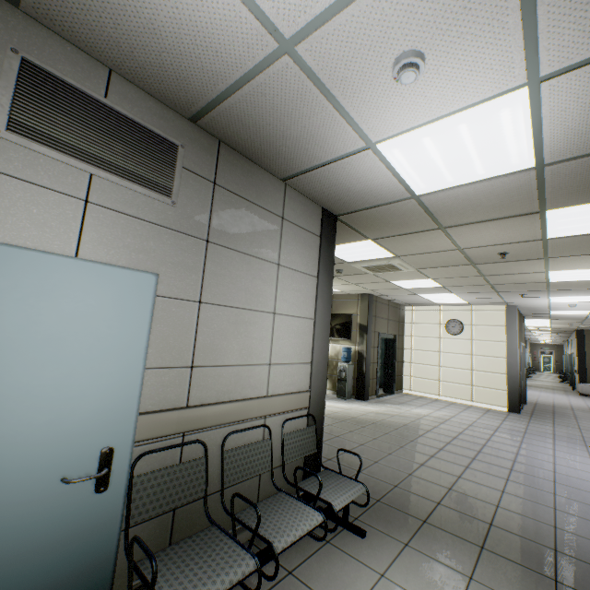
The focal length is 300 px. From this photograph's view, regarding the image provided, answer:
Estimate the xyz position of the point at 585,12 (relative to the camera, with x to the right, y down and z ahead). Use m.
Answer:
(1.31, -1.27, 1.33)

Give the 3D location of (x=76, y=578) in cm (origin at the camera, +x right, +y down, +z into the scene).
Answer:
(-109, 141, 147)

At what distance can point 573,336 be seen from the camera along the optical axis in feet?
55.6

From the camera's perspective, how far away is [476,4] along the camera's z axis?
1.33 meters

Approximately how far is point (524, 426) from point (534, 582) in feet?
21.1

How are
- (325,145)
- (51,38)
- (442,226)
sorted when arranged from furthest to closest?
(442,226), (325,145), (51,38)

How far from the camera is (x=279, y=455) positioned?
287 cm

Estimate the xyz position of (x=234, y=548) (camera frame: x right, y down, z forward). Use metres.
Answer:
(-0.36, 1.52, 1.76)

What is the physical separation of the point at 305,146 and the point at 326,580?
3.32 metres

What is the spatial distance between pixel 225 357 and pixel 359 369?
7.36 m

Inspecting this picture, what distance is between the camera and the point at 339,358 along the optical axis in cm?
964

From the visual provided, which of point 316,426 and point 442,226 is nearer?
point 316,426

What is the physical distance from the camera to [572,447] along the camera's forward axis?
5918 millimetres

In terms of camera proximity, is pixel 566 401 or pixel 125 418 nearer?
pixel 125 418

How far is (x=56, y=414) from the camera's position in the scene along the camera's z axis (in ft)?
4.73

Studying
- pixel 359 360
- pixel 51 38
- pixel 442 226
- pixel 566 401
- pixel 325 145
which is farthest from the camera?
pixel 566 401

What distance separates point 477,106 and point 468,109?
47 mm

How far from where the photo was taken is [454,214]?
3410 millimetres

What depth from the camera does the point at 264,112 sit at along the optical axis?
6.81 feet

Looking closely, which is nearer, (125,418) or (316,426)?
(125,418)

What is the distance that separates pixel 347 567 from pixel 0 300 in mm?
2897

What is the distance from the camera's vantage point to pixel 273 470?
110 inches

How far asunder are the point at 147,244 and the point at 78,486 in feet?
4.59
